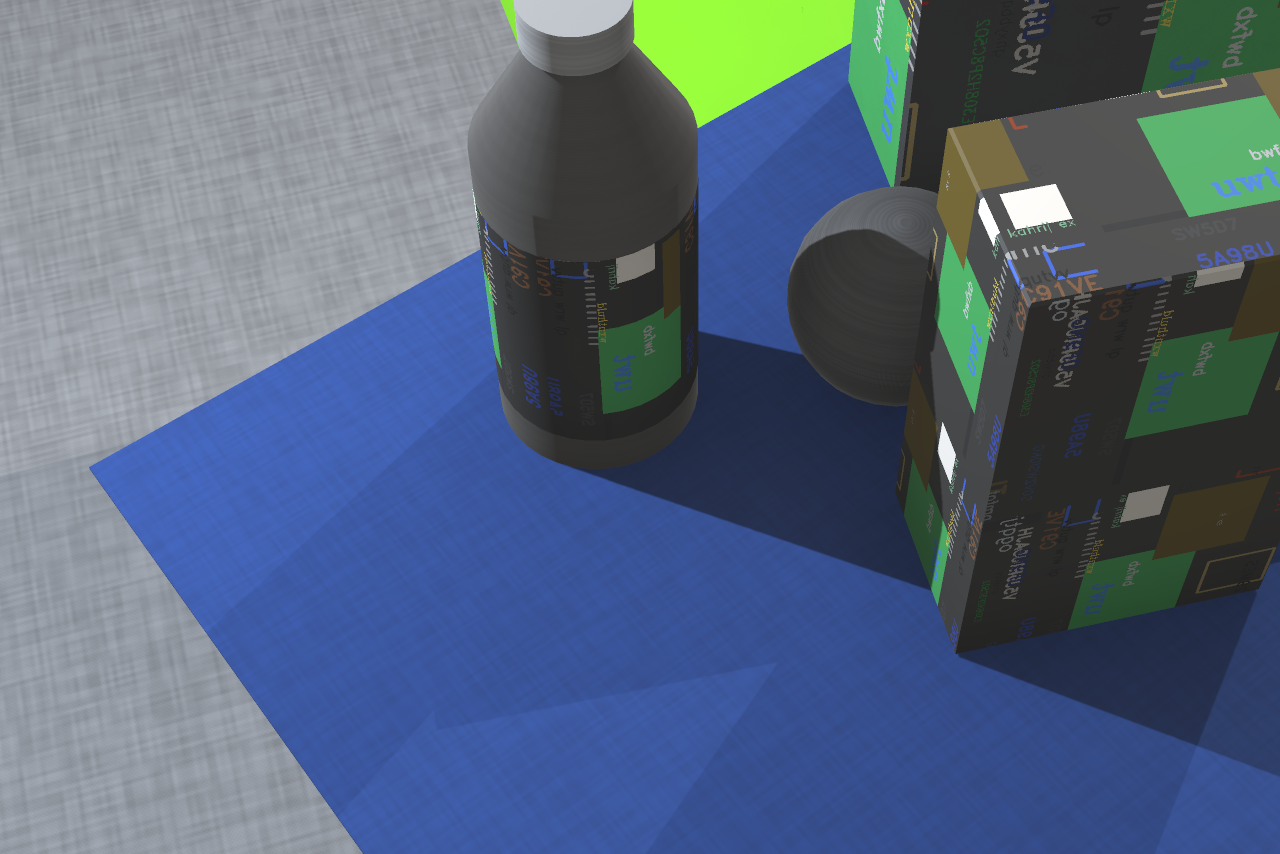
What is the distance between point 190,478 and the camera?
603 mm

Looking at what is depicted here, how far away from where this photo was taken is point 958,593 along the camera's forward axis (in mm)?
542

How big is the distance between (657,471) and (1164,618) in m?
0.156

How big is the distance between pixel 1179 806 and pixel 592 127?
24.1 cm

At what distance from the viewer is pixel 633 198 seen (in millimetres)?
511

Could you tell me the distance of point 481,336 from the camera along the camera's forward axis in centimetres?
63.3

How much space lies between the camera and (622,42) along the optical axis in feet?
1.609

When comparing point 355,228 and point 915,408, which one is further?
point 355,228

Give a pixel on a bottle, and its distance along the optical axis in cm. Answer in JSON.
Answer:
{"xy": [589, 237], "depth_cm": 51.6}

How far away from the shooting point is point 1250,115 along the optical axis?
0.468 m

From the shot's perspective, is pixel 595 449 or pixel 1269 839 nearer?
pixel 1269 839

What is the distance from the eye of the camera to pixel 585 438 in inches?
23.16

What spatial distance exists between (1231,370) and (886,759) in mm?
146

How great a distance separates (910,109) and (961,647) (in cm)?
17.9

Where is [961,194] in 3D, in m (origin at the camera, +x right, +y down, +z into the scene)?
(0.077, -0.056, 0.468)

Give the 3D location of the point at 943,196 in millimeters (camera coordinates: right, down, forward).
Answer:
(75, -57, 483)

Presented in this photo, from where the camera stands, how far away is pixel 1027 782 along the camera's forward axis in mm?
536

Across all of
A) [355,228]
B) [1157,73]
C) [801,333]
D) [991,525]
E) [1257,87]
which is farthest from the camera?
[355,228]
